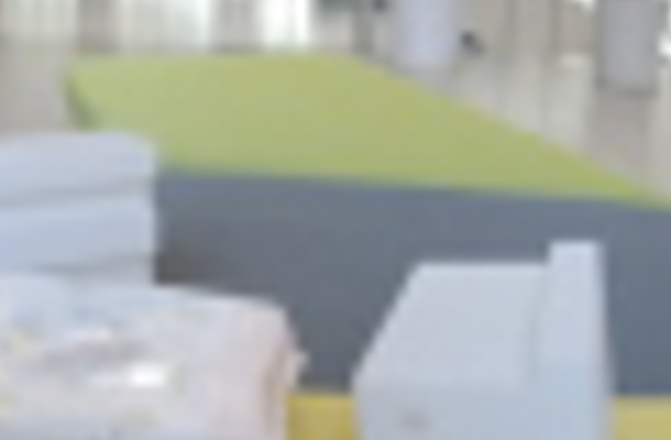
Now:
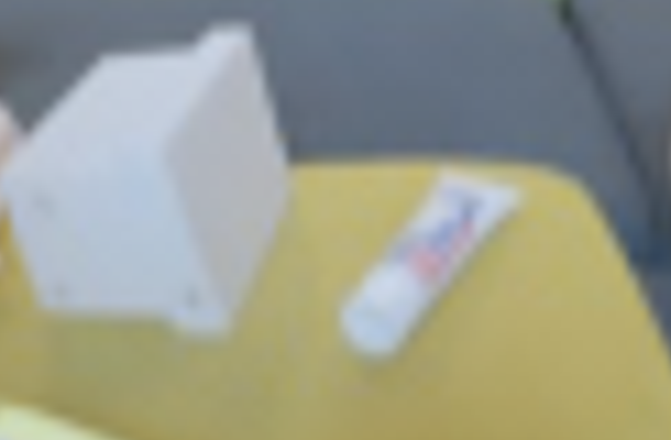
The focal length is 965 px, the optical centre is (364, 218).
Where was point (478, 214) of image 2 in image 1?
out of view
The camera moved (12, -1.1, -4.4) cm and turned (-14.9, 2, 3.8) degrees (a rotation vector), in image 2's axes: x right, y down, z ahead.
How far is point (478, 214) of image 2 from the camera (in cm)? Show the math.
In image 1: out of view, so can't triangulate
Depth ≈ 39.2 cm
